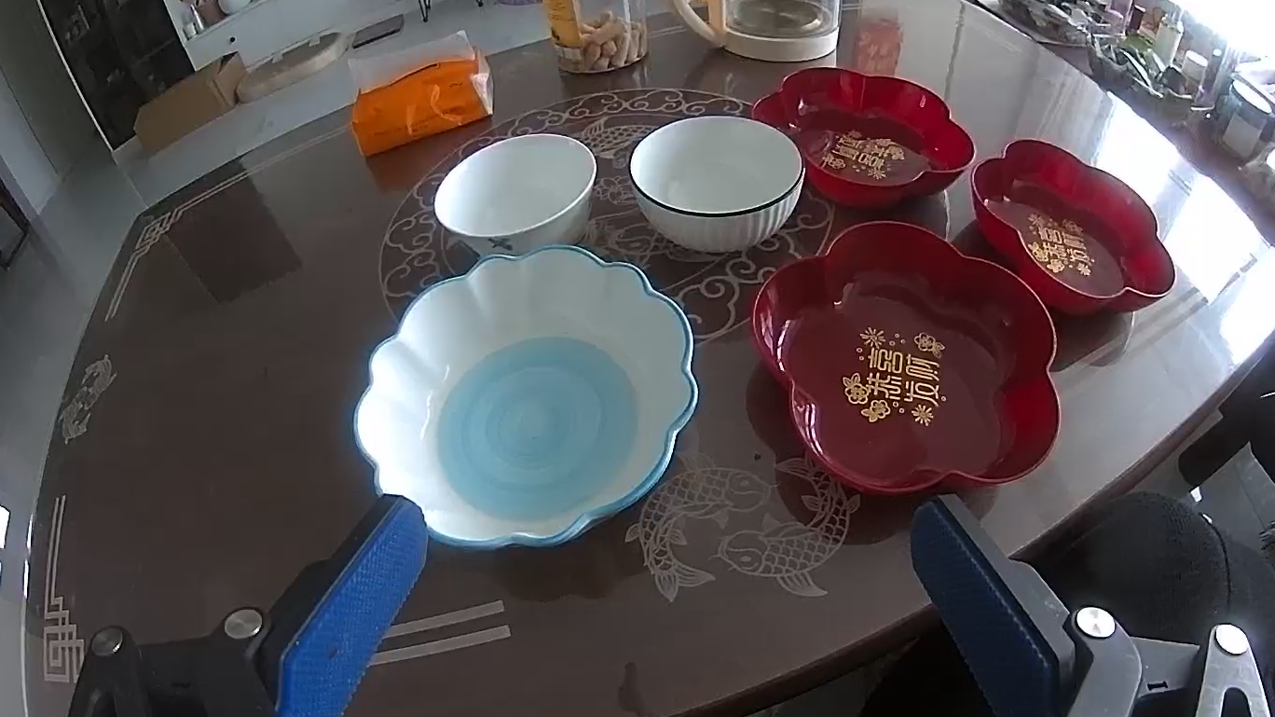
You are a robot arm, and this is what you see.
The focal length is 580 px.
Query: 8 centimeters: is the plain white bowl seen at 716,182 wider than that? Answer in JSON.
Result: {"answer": true}
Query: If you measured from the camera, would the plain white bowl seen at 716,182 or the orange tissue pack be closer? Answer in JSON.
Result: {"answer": "plain white bowl"}
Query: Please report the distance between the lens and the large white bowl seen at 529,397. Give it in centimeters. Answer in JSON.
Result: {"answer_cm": 31.5}
